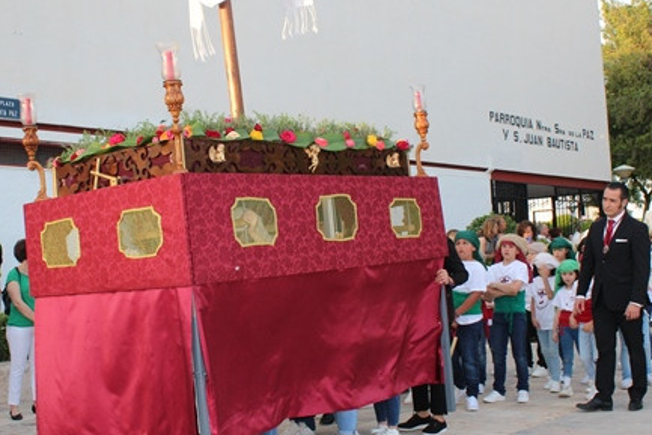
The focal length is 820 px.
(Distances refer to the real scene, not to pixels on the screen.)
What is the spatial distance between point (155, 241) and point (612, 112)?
3170cm

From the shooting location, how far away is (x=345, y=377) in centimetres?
563

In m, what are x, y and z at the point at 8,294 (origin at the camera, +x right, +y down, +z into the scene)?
(-3.06, 0.74, 7.81)

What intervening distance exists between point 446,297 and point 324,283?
1.42 metres

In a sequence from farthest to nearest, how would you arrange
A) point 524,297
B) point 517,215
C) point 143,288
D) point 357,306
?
1. point 517,215
2. point 524,297
3. point 357,306
4. point 143,288

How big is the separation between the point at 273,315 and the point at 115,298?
3.17 ft

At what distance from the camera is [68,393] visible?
202 inches

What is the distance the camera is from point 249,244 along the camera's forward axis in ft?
16.2

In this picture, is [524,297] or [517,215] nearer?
[524,297]

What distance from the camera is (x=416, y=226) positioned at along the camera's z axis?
6.29 meters

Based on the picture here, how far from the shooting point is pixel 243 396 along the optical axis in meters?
4.89

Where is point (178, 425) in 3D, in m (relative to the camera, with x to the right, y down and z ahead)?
(-0.84, 1.18, 4.65)

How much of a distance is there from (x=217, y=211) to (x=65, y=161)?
4.54ft

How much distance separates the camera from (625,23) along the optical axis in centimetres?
3536

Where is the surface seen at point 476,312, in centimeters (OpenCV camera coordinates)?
(137, 86, 759)

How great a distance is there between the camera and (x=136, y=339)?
189 inches

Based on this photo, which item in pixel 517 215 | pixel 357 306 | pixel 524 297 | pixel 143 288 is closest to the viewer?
pixel 143 288

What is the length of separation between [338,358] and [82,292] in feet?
5.73

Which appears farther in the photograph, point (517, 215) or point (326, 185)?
point (517, 215)

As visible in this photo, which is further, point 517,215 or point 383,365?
point 517,215

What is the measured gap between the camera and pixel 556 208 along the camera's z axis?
24957 millimetres

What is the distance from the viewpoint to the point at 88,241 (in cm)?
508

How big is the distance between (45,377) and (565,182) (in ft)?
69.4
